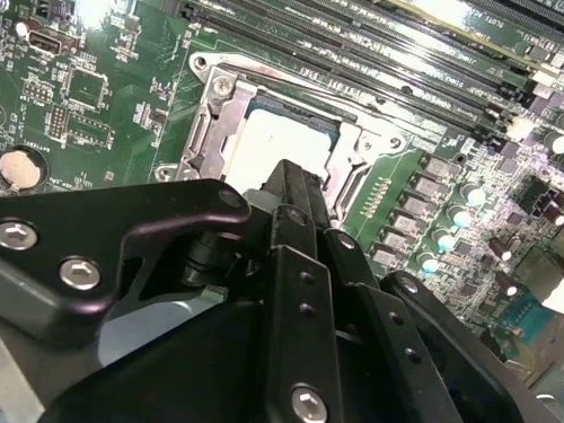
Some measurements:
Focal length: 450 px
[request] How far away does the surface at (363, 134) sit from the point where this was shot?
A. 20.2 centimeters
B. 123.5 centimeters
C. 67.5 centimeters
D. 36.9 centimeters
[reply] A
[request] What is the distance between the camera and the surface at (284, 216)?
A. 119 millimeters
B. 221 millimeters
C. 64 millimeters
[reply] A
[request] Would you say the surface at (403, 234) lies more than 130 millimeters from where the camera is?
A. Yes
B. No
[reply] A
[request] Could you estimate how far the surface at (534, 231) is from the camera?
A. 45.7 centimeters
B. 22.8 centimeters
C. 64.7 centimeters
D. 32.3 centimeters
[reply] B
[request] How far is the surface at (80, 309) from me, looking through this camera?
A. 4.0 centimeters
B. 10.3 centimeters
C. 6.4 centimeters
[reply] C
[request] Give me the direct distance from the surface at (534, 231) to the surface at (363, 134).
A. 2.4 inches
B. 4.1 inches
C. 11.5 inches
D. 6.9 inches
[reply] B
